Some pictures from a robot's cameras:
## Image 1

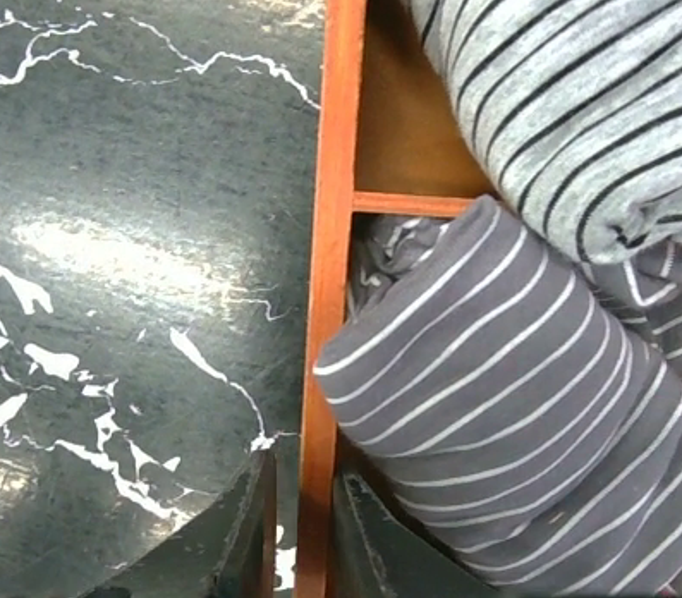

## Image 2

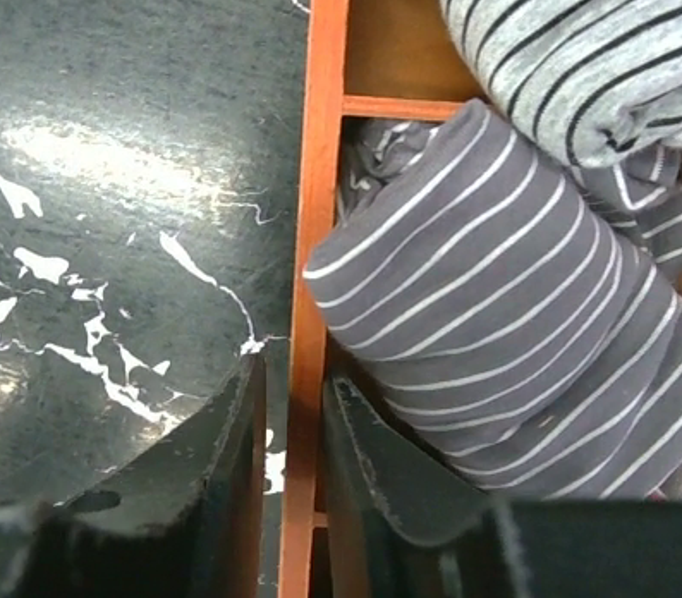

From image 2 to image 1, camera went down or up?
up
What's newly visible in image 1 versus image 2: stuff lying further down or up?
up
